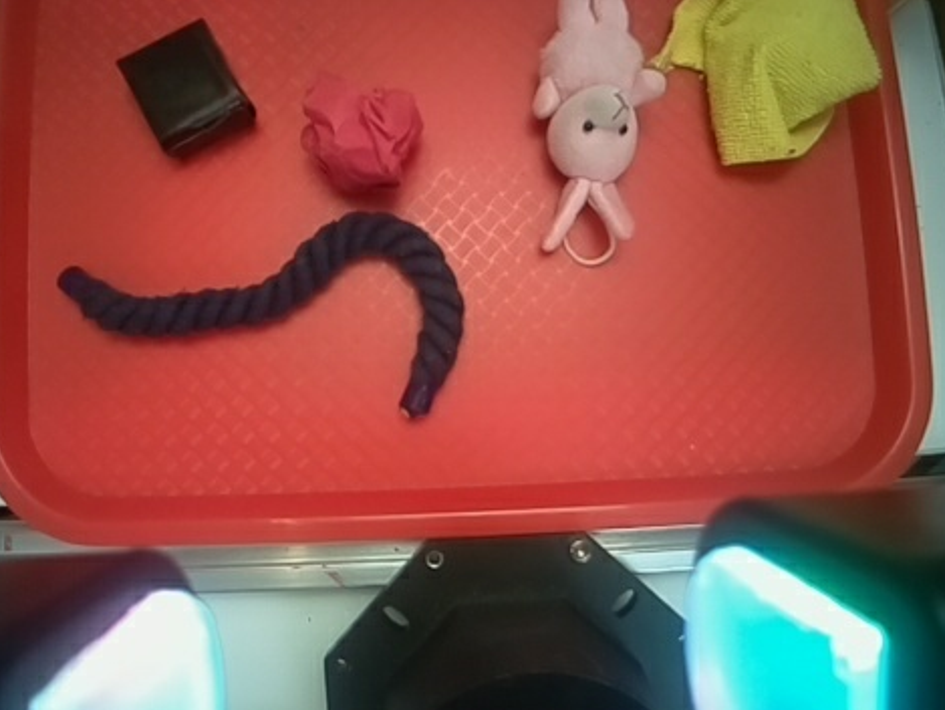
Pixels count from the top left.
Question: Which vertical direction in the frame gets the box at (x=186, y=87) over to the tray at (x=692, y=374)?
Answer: down

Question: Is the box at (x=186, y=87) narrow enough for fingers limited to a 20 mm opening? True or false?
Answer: false

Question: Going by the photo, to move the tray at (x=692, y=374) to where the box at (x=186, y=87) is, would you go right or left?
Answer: left

